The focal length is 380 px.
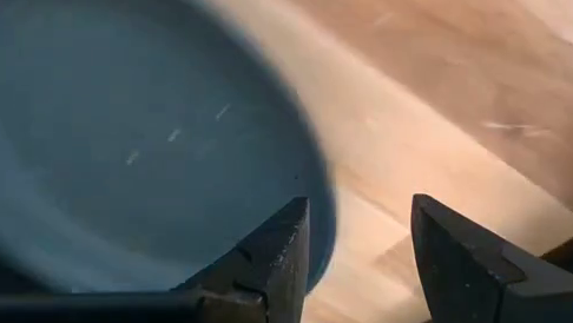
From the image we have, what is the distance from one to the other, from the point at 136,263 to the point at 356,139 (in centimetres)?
14.9

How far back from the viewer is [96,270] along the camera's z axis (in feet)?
0.746

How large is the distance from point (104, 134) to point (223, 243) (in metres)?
0.079

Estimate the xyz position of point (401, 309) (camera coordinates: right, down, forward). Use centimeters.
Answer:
(6.5, 8.3, 21.3)

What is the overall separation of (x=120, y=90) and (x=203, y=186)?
2.19 inches

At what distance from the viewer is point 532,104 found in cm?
12.3

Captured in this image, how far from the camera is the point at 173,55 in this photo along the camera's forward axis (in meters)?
0.149

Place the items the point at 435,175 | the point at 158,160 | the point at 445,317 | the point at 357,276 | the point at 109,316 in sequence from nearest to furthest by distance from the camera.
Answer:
the point at 109,316
the point at 445,317
the point at 435,175
the point at 158,160
the point at 357,276

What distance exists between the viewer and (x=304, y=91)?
5.72 inches

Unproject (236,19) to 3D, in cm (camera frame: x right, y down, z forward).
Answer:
(-1.7, -5.0, 13.6)

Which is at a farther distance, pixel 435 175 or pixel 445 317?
pixel 435 175

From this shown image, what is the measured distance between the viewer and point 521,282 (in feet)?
0.189

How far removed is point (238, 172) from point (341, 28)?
8.1 cm

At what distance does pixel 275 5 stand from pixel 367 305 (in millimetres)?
171

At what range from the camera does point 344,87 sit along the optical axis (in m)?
0.140

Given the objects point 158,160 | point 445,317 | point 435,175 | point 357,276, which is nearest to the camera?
point 445,317

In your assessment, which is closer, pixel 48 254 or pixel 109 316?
pixel 109 316

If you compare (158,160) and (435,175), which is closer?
(435,175)

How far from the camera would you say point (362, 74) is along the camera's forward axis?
13.5 cm

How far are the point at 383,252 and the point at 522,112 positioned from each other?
0.311 ft

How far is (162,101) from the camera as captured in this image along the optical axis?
16.3 centimetres

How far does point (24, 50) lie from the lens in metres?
0.164

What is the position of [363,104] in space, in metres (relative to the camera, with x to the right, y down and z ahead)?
(0.029, -0.022, 0.142)
